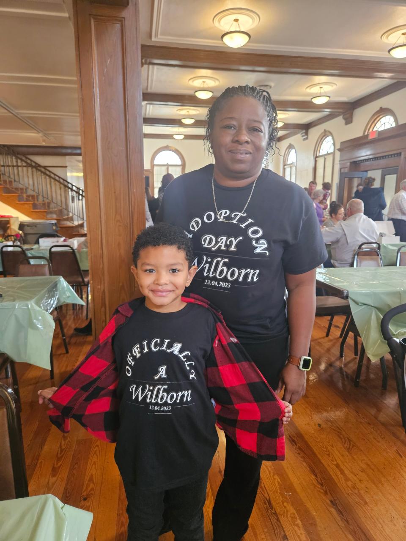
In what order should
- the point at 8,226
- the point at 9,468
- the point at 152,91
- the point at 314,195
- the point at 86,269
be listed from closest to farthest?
the point at 9,468 → the point at 86,269 → the point at 314,195 → the point at 152,91 → the point at 8,226

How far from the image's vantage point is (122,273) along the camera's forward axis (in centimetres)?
158

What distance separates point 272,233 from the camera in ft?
3.17

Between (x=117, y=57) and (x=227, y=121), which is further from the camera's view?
(x=117, y=57)

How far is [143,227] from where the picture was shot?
1.58m

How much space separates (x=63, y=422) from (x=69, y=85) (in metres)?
5.52

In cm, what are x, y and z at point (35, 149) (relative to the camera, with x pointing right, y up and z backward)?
(-543, 392, -1098)

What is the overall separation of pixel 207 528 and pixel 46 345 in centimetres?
134

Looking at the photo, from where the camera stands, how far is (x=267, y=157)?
1.11m

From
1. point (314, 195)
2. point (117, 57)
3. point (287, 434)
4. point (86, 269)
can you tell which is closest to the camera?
point (117, 57)

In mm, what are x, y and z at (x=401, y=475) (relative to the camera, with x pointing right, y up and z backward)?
(962, -997, -1647)

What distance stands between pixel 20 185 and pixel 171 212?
11.1 m

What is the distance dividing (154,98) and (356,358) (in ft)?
19.6

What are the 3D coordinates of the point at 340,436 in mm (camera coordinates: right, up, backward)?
(784, -945, -1932)

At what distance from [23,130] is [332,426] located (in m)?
9.62

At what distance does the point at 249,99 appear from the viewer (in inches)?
37.6

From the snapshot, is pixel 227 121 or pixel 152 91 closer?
pixel 227 121

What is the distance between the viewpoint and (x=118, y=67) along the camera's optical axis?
4.69 feet

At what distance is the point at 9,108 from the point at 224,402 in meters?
7.43

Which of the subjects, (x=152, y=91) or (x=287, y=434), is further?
(x=152, y=91)

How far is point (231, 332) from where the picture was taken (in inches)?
39.9

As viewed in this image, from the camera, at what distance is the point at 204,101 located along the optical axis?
692 cm

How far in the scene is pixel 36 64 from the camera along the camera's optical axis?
14.5 ft
